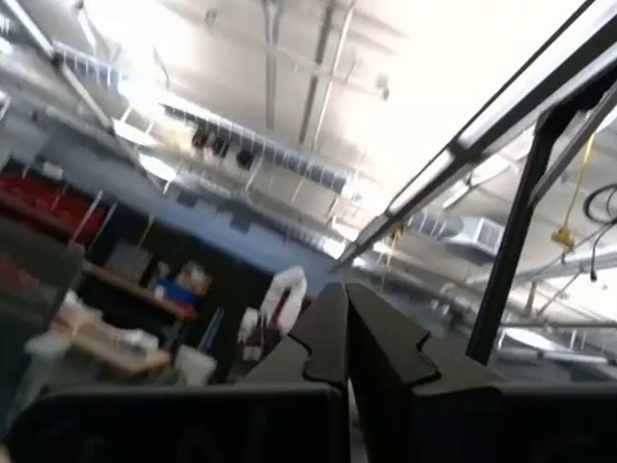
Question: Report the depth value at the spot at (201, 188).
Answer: 4.7 m

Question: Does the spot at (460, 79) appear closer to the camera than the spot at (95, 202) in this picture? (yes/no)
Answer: yes

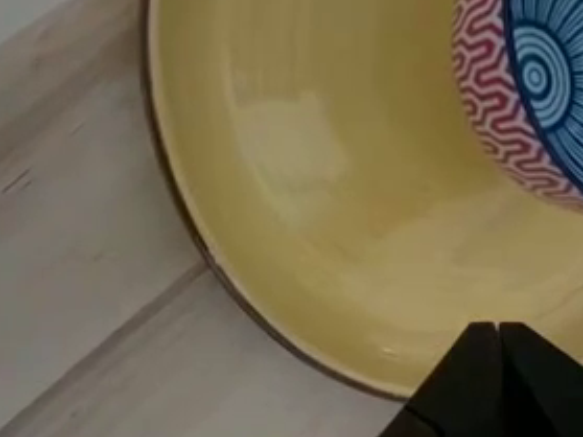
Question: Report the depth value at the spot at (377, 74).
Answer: 0.3 m

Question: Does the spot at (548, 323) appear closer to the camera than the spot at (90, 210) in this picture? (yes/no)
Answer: no

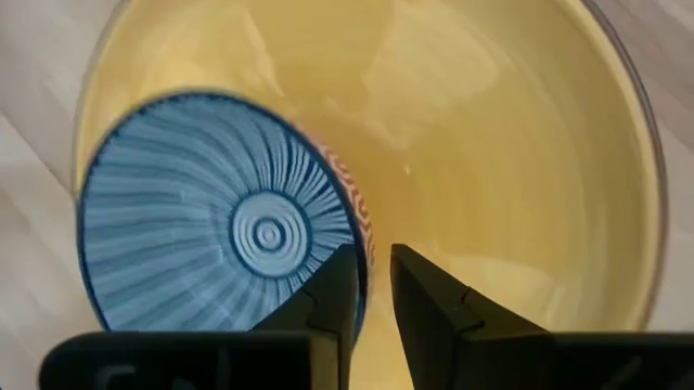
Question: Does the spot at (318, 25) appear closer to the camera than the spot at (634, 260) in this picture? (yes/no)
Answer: no

